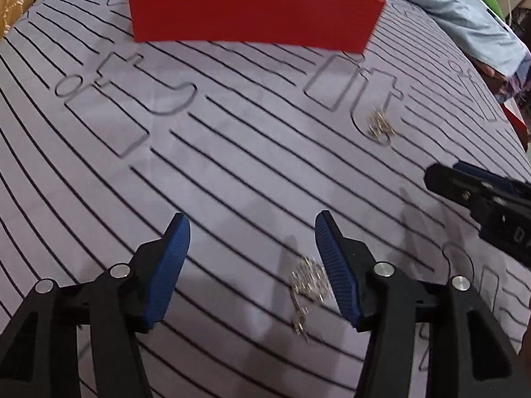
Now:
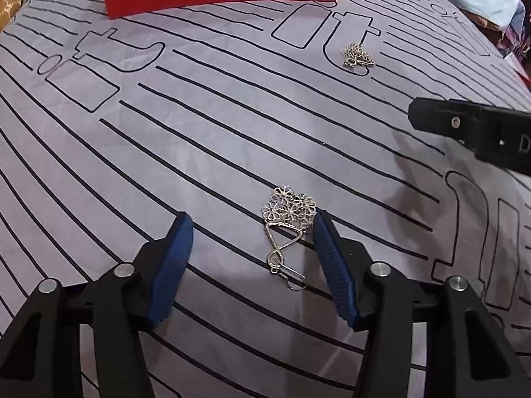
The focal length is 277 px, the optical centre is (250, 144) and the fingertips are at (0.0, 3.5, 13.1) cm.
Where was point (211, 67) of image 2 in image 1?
[245, 124]
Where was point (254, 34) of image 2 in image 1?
[288, 89]
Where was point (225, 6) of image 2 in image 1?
[257, 49]
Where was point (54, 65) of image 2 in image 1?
[75, 89]
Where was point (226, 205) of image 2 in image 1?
[245, 261]
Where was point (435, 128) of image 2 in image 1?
[445, 199]
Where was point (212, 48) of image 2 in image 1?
[247, 100]
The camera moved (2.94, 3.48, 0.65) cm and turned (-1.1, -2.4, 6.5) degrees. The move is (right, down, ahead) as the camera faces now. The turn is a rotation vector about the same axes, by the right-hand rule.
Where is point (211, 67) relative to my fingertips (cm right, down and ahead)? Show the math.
Match in image 1: (245, 124)
Lens distortion: small
With the camera's turn undone = (245, 124) rotated by (1.1, 2.4, -6.5) degrees = (254, 119)
Disparity in y = 119 - 67 = 52 px
Pixels from centre = 119 - 144 = -25 px
Depth = (focal length × move down - pixels from centre × move ahead) / disparity = (277 × 3.48 - (-25) × 0.65) / 52 = (963.96 - (-16.25)) / 52 = 980.21 / 52 = 18.9 cm
Right of the camera ≈ -2.8 cm
Down from the camera ≈ -5.4 cm
From the fingertips = (right, down, depth) - fingertips = (-2.8, -5.4, 18.9) - (0.0, 3.5, 13.1) = (-2.8, -8.9, 5.8) cm
Would the fingertips close on that exact spot? no
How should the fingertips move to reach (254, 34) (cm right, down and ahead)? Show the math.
Match in image 1: (288, 89)
Lens distortion: too large to triangulate
Depth ≈ 20.5 cm
Right of the camera ≈ 0.3 cm
Down from the camera ≈ -8.6 cm
From the fingertips = (right, down, depth) - fingertips = (0.3, -8.6, 20.5) - (0.0, 3.5, 13.1) = (0.3, -12.1, 7.4) cm
Would the fingertips close on that exact spot? no
